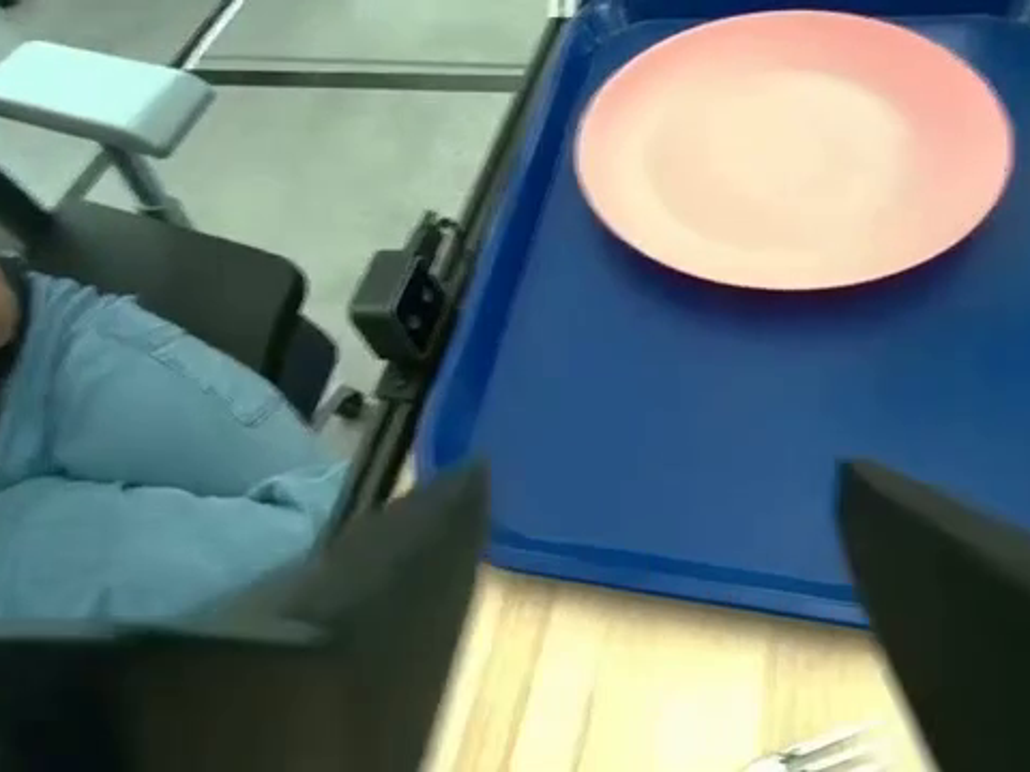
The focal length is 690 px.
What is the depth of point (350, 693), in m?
0.060
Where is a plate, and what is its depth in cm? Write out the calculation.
Location: (797, 138)
Edge pixels: (576, 150), (1011, 150)
Size in pixels = 1011 - 576 = 435 px
Actual size ≈ 26.1 cm
Depth = focal length * actual size / size in pixels = 690 * 26.1 / 435 = 41.4 cm
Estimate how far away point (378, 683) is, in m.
0.067
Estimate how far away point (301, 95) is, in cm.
219.6
